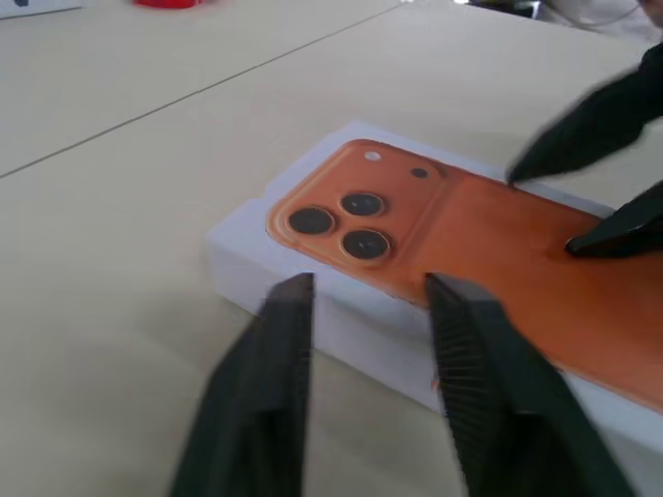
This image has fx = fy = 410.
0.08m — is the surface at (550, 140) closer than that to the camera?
No.
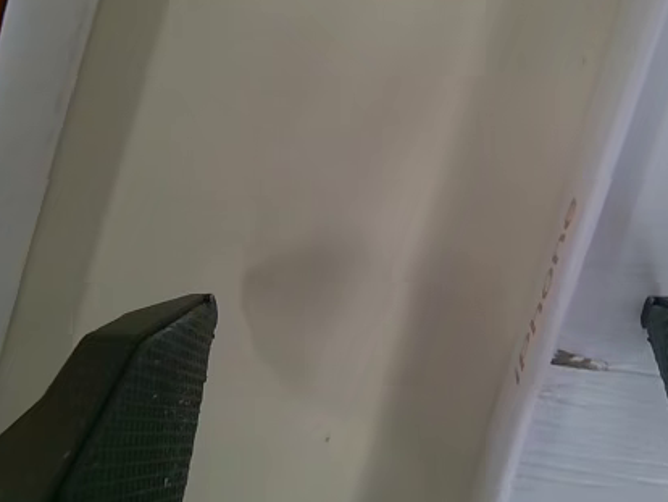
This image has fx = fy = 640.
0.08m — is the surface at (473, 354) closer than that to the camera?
No.
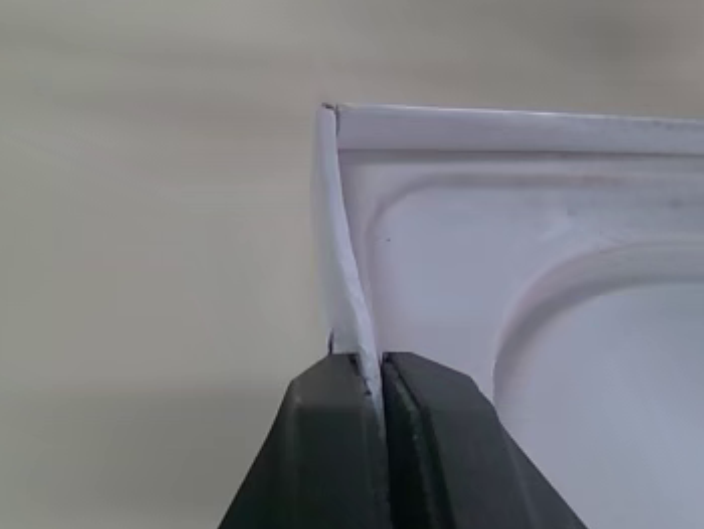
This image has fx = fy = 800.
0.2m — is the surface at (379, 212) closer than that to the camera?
Yes.
